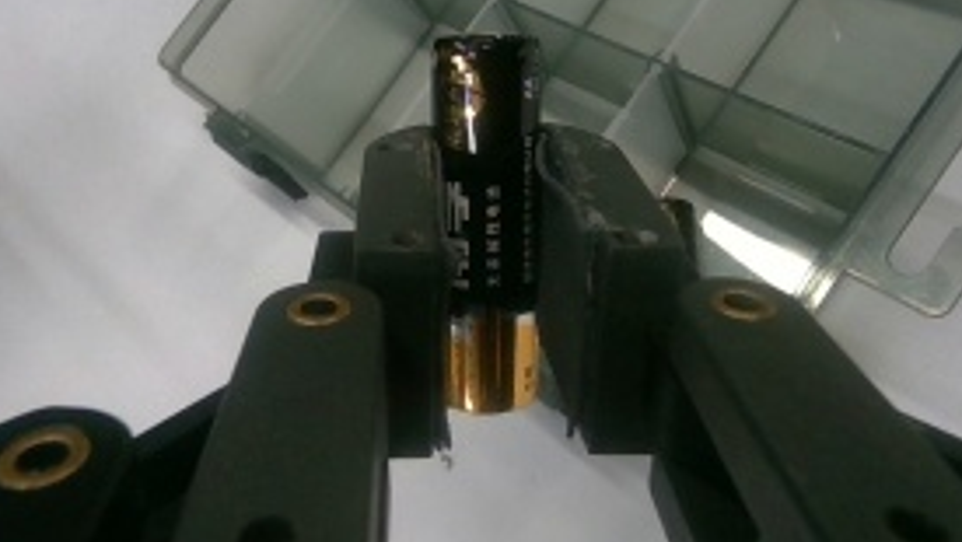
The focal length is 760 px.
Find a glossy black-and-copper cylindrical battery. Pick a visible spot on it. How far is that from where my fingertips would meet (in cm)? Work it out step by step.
Where the fingertips would meet: pixel (489, 253), depth: about 11.2 cm
Glossy black-and-copper cylindrical battery: pixel (484, 85), depth: about 8.6 cm
Ahead = object depth - fingertip depth = 8.6 - 11.2 = -2.6 cm
Right of the fingertips: about -0.3 cm
Down from the fingertips: about -2.0 cm
Straight-line distance = sqrt(ahead^2 + right^2 + down^2) = sqrt((-2.6)^2 + (-0.3)^2 + (-2.0)^2) = 3.3 cm
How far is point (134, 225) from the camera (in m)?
0.279
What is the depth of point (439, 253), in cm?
7.2
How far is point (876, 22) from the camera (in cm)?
18.5
